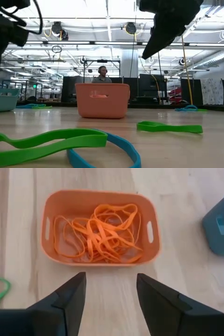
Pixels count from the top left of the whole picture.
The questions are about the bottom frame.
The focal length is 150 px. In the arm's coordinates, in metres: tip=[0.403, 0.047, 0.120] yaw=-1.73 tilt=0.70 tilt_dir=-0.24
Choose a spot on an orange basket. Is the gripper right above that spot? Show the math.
Orange basket: pixel (100, 226)
Spot straight below the gripper: (98, 293)
Error right in the picture ≈ -0.001 m
Error up in the picture ≈ 0.091 m
Picture right, in the arm's axes = (cos(yaw), sin(yaw)) = (cos(-1.73), sin(-1.73)) = (-0.159, -0.987)
Picture up, in the arm's axes = (-sin(yaw), cos(yaw)) = (0.987, -0.159)
Move = error right × picture right + error up × picture up = -0.001 × (-0.159, -0.987) + 0.091 × (0.987, -0.159) = (0.090, -0.013) m
Target = tip + move = (0.403, 0.047) + (0.090, -0.013) = (0.493, 0.034) m
Length of the move = √(0.090² + (-0.013)²) = 0.091 m
Lined up (within 0.02 m)? 0.091 ≥ 0.02, so no
